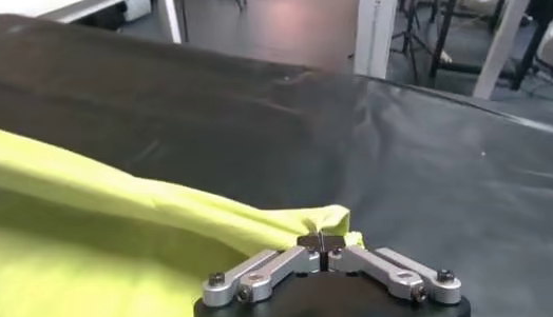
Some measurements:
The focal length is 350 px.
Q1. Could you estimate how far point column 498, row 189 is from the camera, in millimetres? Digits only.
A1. 356

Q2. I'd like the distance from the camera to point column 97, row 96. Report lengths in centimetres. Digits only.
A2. 48.2

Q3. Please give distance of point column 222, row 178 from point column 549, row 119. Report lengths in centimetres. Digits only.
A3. 44.5

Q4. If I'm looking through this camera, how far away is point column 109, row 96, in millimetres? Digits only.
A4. 480

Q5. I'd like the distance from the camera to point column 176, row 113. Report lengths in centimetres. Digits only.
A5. 45.3

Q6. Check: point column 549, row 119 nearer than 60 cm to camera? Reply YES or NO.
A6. YES.

